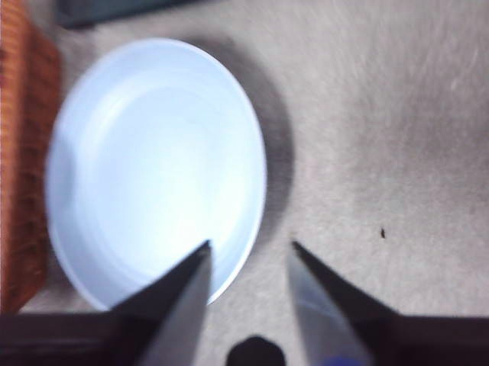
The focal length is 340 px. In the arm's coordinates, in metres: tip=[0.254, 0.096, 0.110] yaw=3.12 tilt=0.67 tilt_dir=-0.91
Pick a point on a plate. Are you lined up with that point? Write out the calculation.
Plate: at (145, 176)
Where the gripper would land if lowered vertically: (323, 250)
Offset right in the image ~ -0.136 m
Offset up in the image ~ 0.052 m
Image right, in the arm's axes = (cos(yaw), sin(yaw)) = (cos(3.12), sin(3.12)) = (-1.000, 0.022)
Image up, in the arm's axes = (-sin(yaw), cos(yaw)) = (-0.022, -1.000)
Move = offset right * image right + offset up * image up = -0.136 * (-1.000, 0.022) + 0.052 * (-0.022, -1.000) = (0.135, -0.055) m
Target = tip + move = (0.254, 0.096) + (0.135, -0.055) = (0.389, 0.041) m
Length of the move = sqrt(0.135**2 + (-0.055)**2) = 0.146 m
Lined up (within 0.02 m)? 0.146 >= 0.02, so no
